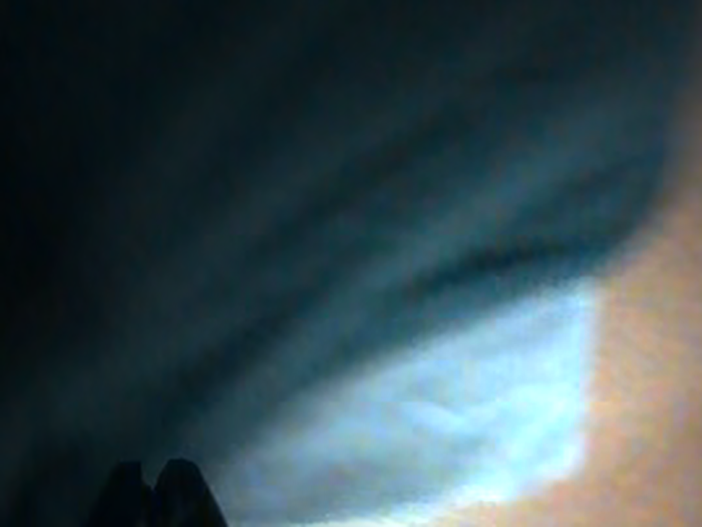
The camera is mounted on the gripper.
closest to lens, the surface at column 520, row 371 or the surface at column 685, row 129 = surface at column 520, row 371
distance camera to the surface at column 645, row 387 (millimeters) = 389
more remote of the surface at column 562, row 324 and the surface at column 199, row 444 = surface at column 562, row 324
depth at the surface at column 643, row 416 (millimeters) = 397
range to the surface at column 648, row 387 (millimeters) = 389
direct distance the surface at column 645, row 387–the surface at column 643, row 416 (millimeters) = 15
